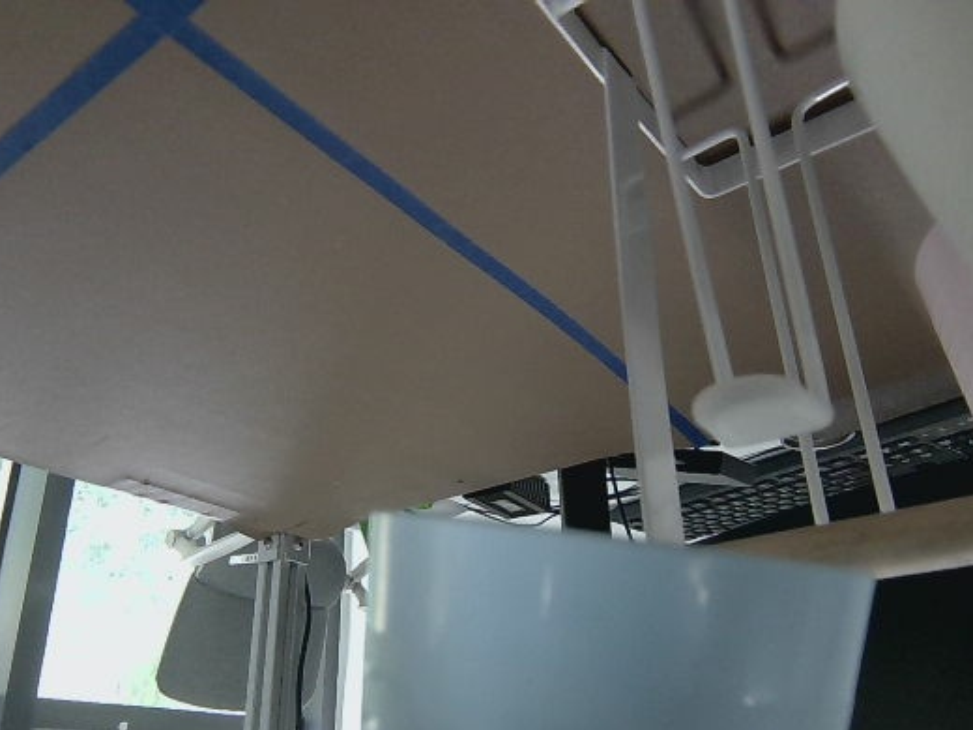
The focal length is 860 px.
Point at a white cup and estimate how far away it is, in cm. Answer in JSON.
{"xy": [601, 715], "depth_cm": 10.7}
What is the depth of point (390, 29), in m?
0.265
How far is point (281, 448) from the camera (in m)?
0.573
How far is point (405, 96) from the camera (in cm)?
29.1
